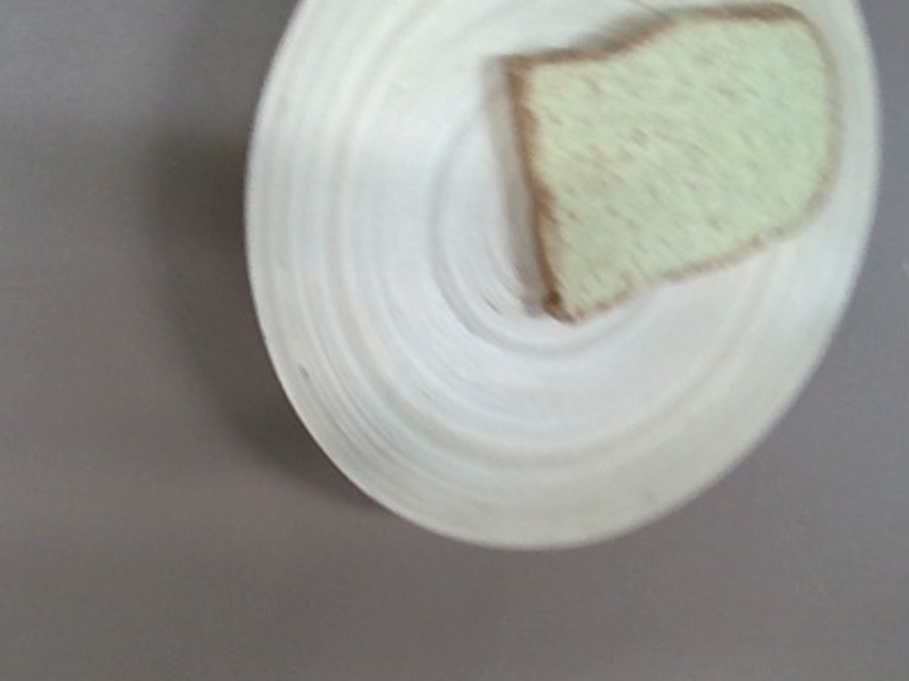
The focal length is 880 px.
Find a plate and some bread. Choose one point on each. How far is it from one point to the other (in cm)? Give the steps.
Plate: at (501, 423), depth ≈ 43.3 cm
Bread: at (682, 148), depth ≈ 39.3 cm
Gap across the image ≈ 14.4 cm
Depth gap = 43.3 - 39.3 = 4.0 cm
Straight-line distance = sqrt(gap across the image^2 + depth gap^2) = sqrt(14.4^2 + 4.0^2) = 14.9 cm
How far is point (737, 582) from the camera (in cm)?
54.8
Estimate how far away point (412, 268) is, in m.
0.392
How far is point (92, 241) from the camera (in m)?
0.357
